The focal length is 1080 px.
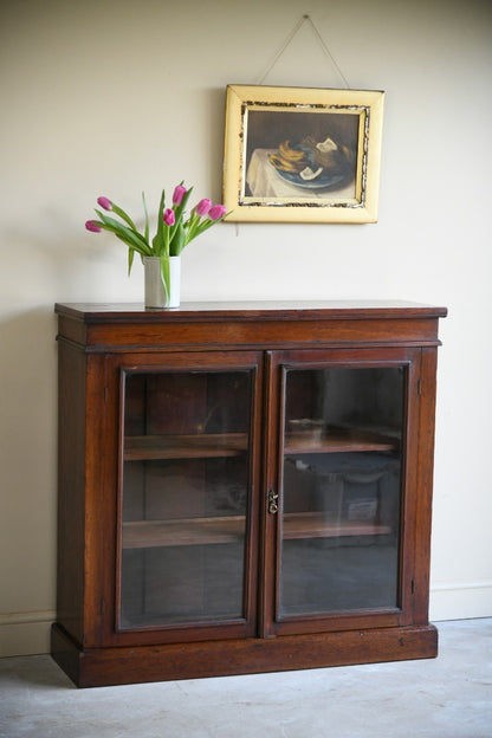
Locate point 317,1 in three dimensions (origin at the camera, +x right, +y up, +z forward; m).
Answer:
(0.25, 1.29, 3.78)

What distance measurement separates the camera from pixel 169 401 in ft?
11.2

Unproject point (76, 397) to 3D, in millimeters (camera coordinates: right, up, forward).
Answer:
(-542, -93, 3436)

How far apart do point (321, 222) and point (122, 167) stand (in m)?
0.74

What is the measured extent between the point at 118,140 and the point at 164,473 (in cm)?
114

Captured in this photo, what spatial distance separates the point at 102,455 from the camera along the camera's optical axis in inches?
132

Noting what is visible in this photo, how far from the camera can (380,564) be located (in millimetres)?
3688

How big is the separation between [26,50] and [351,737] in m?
2.37

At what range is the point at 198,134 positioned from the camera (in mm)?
3709

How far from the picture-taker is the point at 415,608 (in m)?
3.74

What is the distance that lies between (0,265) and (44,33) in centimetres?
77

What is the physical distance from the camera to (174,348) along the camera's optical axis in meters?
3.38

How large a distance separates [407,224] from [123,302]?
43.5 inches

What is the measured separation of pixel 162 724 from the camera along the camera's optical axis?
3.18m

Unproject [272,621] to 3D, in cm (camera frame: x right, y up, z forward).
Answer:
(9, -84, 358)

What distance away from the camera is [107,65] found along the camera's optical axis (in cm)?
359

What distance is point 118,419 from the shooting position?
132 inches

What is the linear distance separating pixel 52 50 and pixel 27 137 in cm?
30
